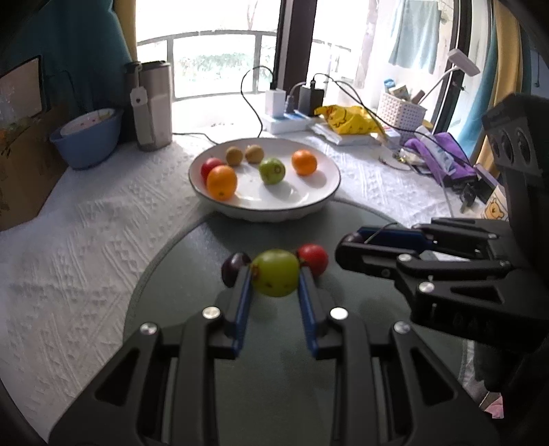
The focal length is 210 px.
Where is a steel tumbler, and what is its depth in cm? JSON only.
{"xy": [151, 103], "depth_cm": 25.7}
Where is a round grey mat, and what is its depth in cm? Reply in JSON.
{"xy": [178, 274], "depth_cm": 16.0}
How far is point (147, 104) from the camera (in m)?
0.255
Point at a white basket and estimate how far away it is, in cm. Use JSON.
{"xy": [401, 113], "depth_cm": 36.6}
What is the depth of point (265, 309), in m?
0.148
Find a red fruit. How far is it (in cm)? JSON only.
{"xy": [314, 258], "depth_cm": 15.6}
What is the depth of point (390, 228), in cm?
13.6
